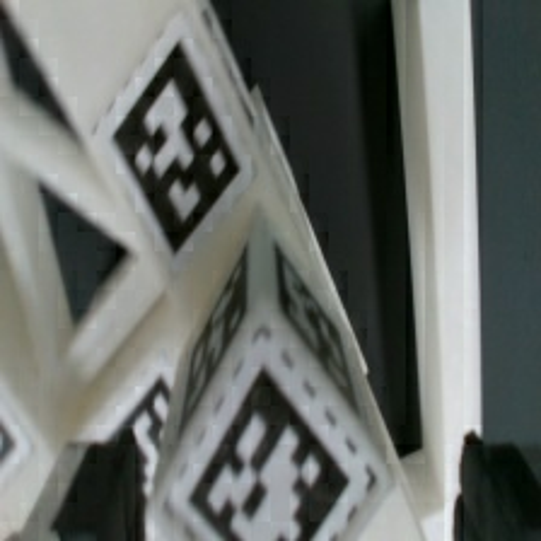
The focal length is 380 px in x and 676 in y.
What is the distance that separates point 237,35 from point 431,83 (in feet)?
0.28

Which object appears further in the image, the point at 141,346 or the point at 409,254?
the point at 409,254

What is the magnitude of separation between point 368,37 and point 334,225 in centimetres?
5.3

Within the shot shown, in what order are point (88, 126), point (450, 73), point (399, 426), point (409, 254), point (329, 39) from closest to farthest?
1. point (88, 126)
2. point (450, 73)
3. point (329, 39)
4. point (409, 254)
5. point (399, 426)

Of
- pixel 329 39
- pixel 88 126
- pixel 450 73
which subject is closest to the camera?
pixel 88 126

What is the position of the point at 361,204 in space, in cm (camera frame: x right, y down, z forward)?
(4.5, -1.8, 19.7)

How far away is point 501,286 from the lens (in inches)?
8.49

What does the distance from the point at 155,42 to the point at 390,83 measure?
0.12 metres

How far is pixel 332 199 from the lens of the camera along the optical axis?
195 mm

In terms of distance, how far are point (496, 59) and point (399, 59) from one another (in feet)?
0.18

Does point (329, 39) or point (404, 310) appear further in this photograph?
point (404, 310)

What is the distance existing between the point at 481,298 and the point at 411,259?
4.7cm

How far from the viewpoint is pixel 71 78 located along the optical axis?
0.351 feet

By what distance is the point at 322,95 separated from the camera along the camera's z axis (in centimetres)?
18.3

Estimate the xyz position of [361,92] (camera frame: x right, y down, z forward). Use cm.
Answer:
(4.2, -4.7, 18.5)

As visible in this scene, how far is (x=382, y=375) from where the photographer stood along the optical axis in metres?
0.22

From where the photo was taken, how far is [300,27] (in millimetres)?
175

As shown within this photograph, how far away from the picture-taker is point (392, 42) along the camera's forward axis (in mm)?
180

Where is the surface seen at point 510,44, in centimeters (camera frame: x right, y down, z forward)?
(11.6, -6.1, 18.7)

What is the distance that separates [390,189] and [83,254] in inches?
6.08

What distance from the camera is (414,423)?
0.753 ft

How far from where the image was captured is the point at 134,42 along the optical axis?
105mm

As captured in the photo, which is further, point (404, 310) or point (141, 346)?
point (404, 310)
